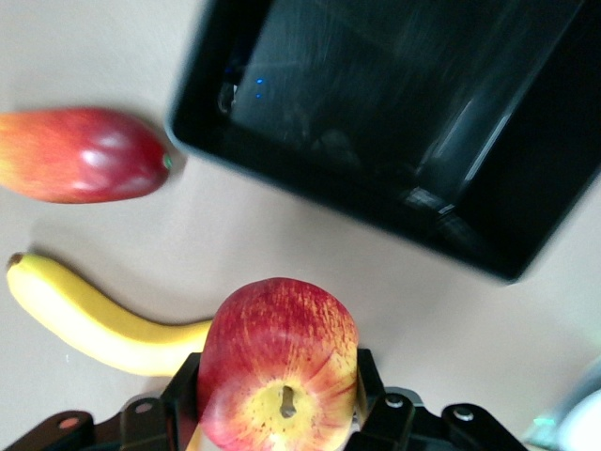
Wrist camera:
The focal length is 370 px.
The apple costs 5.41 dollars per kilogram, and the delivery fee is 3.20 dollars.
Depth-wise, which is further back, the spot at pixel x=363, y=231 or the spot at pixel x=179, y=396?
spot at pixel x=363, y=231
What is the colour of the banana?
The banana is yellow.
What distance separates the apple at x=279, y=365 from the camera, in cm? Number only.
12.4
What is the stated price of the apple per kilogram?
The stated price of the apple is 5.41 dollars per kilogram.
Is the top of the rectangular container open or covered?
The top of the rectangular container is open.
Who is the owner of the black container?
The photo cannot show that.
